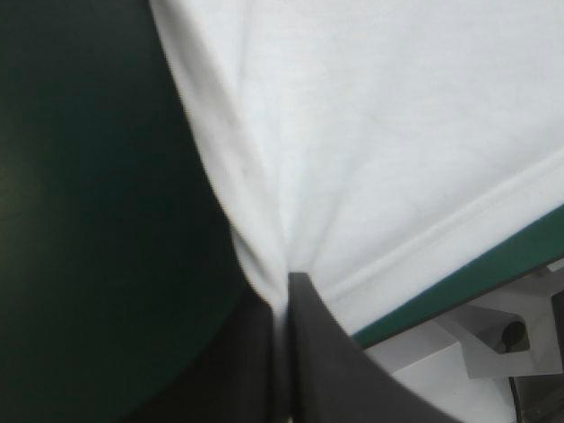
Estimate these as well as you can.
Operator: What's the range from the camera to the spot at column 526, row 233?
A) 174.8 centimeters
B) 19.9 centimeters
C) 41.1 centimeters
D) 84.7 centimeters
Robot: B
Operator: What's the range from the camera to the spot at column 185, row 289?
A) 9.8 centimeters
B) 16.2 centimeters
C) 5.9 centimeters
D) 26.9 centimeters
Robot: B
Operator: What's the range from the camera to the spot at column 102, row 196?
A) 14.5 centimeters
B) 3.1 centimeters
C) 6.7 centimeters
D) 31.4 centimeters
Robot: A
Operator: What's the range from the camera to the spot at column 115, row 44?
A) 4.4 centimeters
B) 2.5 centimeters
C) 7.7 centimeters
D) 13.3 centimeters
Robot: D
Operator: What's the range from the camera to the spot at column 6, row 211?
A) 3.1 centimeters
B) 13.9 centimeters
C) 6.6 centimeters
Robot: B
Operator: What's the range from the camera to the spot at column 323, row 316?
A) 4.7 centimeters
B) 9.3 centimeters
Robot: B
